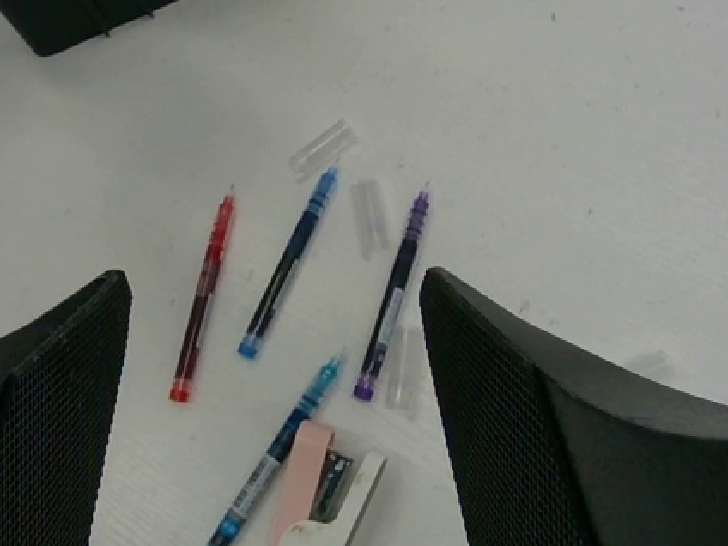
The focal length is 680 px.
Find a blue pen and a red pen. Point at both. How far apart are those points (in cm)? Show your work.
Blue pen: pixel (289, 263), depth ≈ 36.5 cm
Red pen: pixel (217, 249), depth ≈ 37.6 cm
Offset across the image ≈ 4.0 cm
Depth offset = 37.6 − 36.5 = 1.1 cm
Straight-line distance = √(offset across the image² + depth offset²) = √(4.0² + 1.1²) = 4.1 cm
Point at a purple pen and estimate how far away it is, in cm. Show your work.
Location: (407, 254)
Edges: (361, 401), (427, 189)
Apparent span = √((427 − 361)² + (401 − 189)²) = 222 px
Real span ≈ 12.0 cm
Distance = focal length × real span / apparent span = 680 × 12.0 / 222 = 36.8 cm
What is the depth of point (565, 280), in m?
0.343
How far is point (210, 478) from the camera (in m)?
0.330
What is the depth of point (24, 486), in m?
0.086
